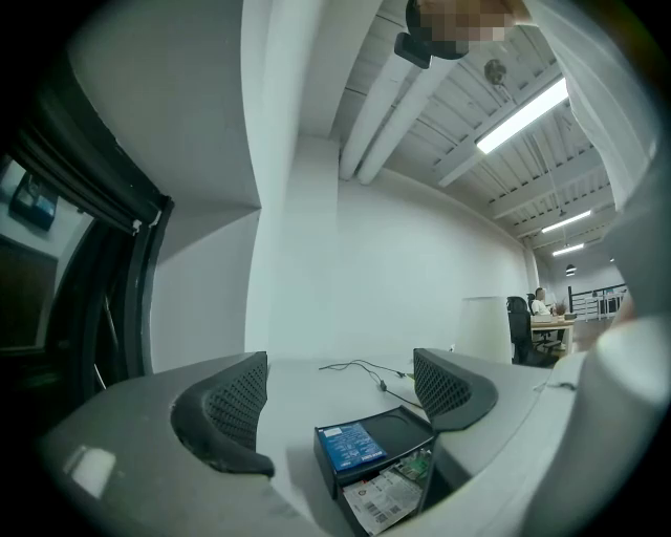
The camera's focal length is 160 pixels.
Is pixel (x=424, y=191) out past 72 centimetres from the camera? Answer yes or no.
yes
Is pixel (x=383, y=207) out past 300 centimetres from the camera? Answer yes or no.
no
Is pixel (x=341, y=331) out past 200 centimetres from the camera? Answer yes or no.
no
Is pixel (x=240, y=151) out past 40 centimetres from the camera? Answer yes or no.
no
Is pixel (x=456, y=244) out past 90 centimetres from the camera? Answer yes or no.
yes
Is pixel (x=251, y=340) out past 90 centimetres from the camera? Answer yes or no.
no
